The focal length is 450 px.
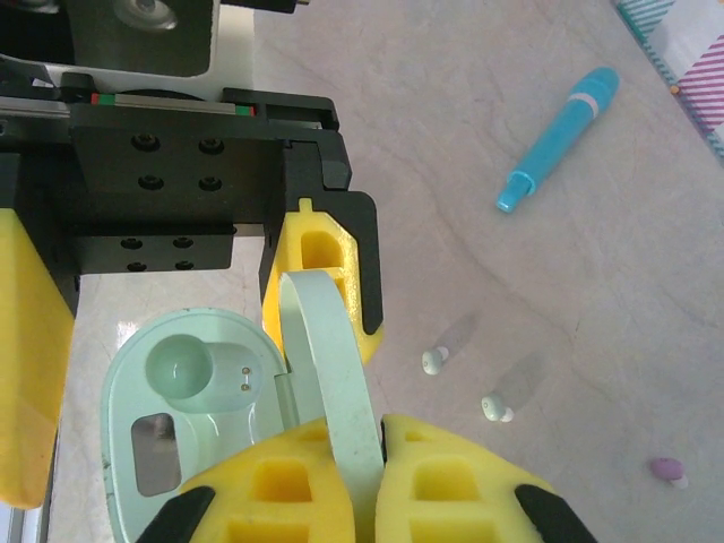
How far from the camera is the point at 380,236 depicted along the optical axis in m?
0.438

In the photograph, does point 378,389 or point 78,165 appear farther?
point 378,389

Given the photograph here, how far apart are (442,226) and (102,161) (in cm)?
36.8

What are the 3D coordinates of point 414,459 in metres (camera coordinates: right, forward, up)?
(0.009, 0.071, -0.030)

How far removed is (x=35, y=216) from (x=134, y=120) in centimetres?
3.3

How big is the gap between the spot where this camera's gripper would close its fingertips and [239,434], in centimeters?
2.8

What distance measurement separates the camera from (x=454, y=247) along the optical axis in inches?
17.26

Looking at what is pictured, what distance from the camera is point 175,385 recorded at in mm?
99

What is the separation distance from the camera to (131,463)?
91 millimetres

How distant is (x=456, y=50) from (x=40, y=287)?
586mm

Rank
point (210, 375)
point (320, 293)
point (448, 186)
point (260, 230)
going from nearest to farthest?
1. point (320, 293)
2. point (210, 375)
3. point (260, 230)
4. point (448, 186)

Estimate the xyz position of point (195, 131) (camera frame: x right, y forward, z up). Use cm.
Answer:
(-4.2, 11.5, 3.7)

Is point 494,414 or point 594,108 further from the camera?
point 594,108

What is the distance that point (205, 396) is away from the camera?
0.099 metres

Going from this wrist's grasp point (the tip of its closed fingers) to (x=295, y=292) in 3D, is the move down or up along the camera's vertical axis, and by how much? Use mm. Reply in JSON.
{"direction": "up", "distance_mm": 32}

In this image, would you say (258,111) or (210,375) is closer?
(210,375)

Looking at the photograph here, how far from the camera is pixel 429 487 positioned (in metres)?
0.070

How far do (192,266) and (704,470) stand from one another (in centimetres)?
43.1

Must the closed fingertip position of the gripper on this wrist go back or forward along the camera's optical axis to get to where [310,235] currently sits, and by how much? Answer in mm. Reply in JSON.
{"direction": "forward", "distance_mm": 23}

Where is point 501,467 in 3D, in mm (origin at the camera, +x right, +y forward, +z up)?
(22, 67, -30)

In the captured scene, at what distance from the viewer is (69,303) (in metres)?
0.126

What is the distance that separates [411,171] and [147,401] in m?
0.418

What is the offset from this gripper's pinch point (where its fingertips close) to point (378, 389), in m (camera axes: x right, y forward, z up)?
(0.017, 0.279, -0.062)

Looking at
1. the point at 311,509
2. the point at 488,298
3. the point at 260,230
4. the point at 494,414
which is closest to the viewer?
the point at 311,509

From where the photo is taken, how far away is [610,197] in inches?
18.94

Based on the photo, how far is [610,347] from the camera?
40.4 centimetres

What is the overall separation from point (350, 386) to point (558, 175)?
0.489 meters
